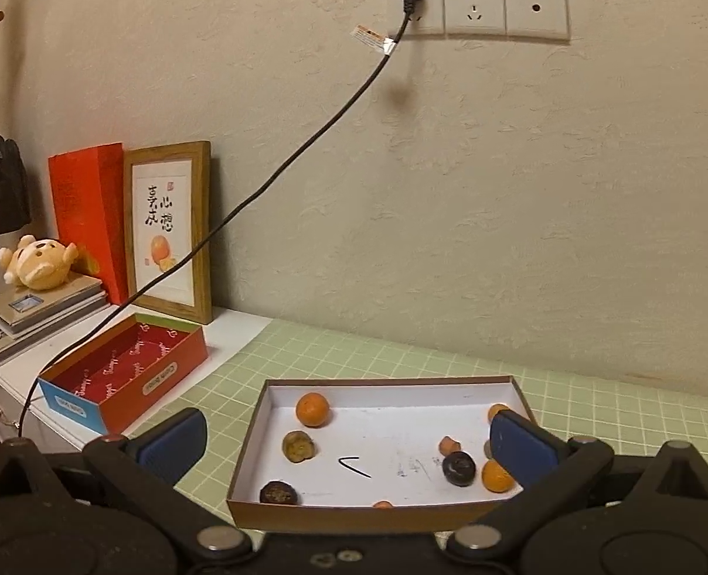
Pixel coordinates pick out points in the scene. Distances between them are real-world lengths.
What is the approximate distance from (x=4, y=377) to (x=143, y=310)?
1.161 feet

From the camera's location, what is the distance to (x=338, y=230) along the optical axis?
2.391ft

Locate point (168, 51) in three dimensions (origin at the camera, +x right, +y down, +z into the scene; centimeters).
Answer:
(-37.2, -48.1, 73.6)

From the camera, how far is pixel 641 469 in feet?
0.25

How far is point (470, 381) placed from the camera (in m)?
0.56

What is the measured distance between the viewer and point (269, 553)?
0.182ft

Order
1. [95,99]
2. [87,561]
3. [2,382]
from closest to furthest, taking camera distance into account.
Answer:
[87,561] → [2,382] → [95,99]

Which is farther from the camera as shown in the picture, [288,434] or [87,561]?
[288,434]

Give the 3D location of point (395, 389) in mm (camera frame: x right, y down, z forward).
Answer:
(55, 132, 558)

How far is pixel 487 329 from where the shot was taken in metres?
0.68

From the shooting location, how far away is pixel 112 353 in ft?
2.24

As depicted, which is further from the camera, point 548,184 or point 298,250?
point 298,250

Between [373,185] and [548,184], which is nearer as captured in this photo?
[548,184]

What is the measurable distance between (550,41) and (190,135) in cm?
66.1

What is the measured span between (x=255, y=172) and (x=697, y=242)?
2.416 ft

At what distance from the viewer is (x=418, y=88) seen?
59.0 centimetres

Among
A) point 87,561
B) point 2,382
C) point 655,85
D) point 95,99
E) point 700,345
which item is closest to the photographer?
point 87,561

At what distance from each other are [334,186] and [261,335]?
0.29 metres

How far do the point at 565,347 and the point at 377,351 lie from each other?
0.30 meters

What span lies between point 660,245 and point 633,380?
0.23 meters

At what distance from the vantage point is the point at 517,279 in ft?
2.07

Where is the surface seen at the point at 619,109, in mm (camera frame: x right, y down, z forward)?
(360, -246, 480)

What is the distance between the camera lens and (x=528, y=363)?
0.67m
